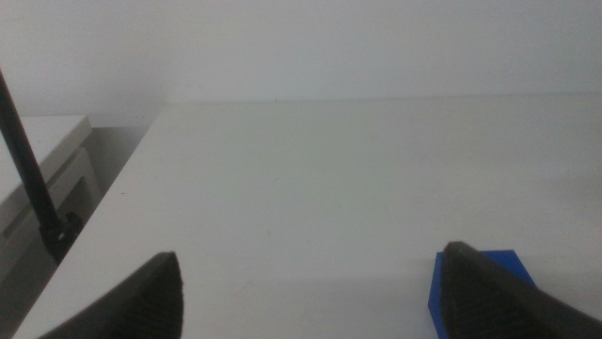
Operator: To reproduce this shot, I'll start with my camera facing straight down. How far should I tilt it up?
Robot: about 58°
